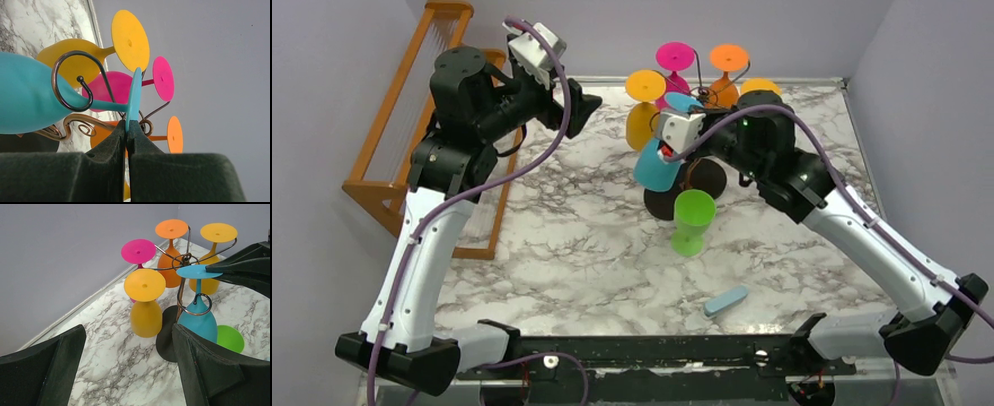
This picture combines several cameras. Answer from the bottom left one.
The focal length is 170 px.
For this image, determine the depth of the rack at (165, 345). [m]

~0.560m

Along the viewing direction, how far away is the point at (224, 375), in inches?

~2.5in

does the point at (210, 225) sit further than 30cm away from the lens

yes

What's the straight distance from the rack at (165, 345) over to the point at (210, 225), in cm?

~37.2cm

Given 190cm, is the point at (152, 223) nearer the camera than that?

yes

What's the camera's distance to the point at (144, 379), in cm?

~52.3cm

